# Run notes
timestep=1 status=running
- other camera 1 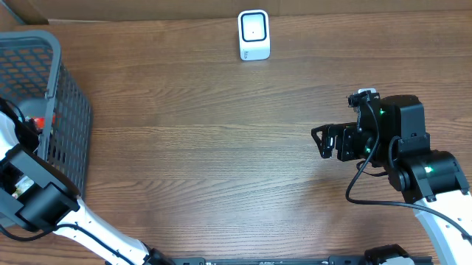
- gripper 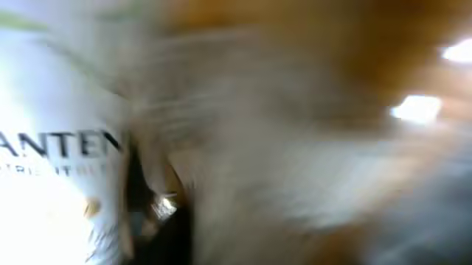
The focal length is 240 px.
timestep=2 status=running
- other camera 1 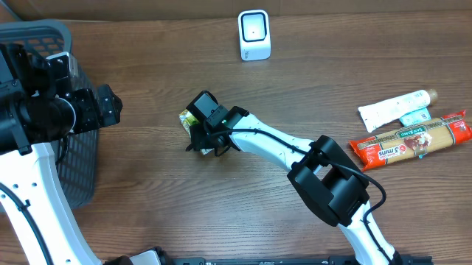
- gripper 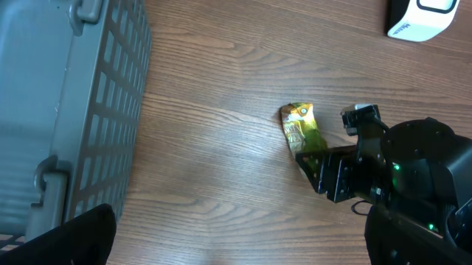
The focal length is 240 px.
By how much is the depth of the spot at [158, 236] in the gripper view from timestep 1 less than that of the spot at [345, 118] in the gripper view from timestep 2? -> 25.9 centimetres
